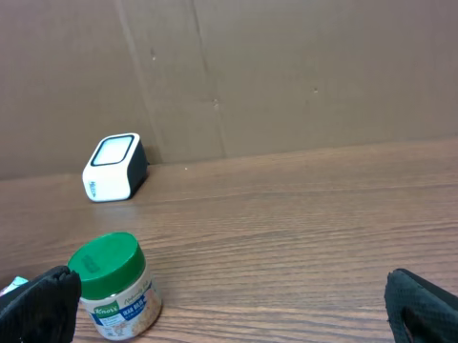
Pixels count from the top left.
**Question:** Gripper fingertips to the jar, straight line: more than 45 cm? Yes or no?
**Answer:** No

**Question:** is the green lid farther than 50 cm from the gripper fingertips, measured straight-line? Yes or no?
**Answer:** No

